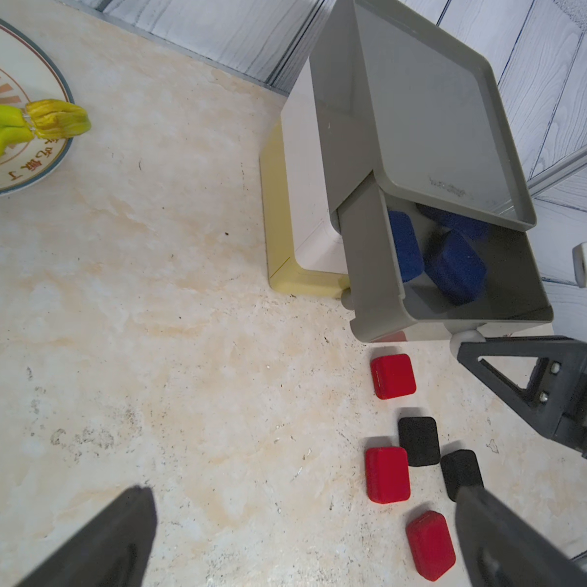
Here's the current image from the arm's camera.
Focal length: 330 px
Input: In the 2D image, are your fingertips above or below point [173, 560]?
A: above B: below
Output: A: above
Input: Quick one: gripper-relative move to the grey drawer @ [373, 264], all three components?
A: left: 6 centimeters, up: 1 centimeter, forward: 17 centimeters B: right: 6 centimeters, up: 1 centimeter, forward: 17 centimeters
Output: B: right: 6 centimeters, up: 1 centimeter, forward: 17 centimeters
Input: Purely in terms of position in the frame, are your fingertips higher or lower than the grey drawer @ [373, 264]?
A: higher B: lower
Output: B: lower
